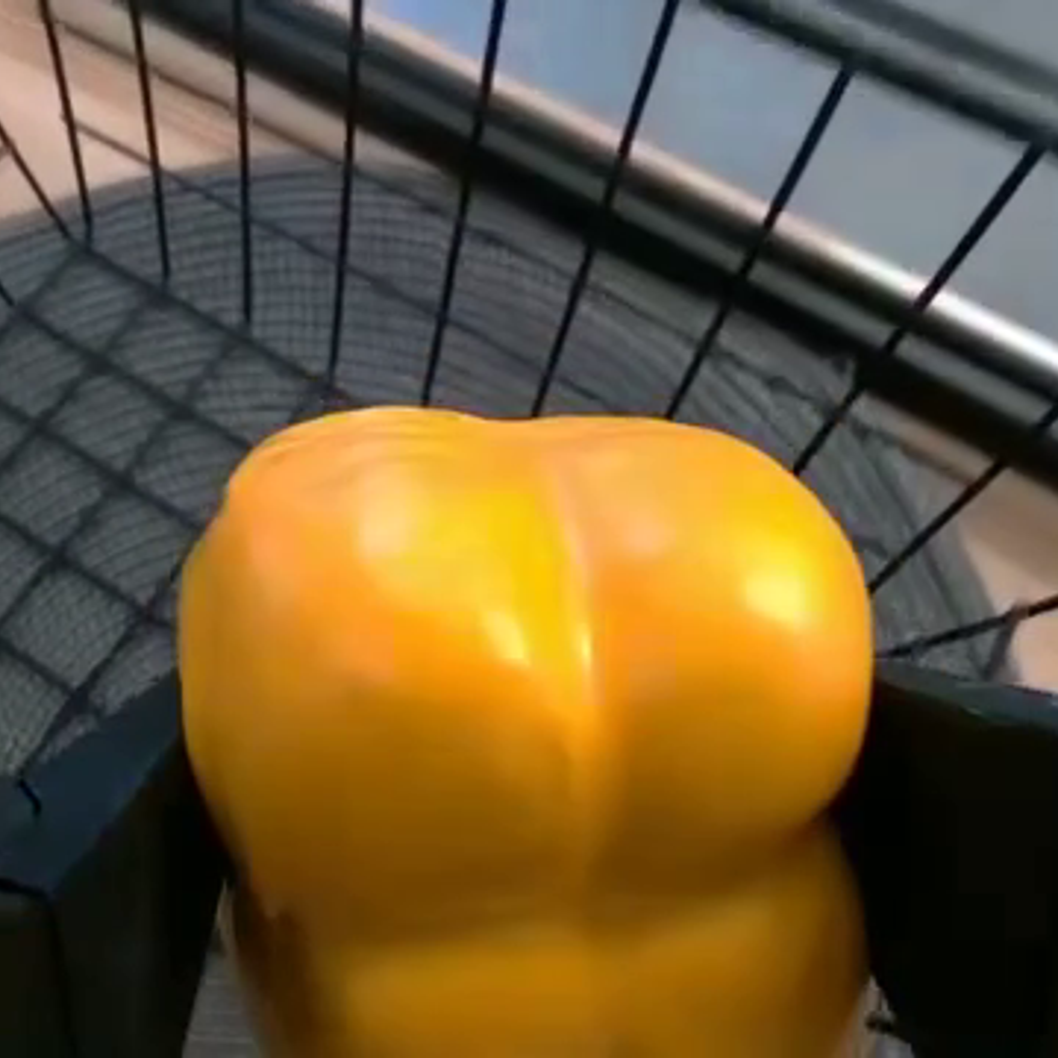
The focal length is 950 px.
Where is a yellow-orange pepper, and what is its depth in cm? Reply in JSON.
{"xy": [527, 692], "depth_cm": 7.1}
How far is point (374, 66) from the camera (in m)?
0.289
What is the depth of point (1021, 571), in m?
0.244
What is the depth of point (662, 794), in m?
0.074
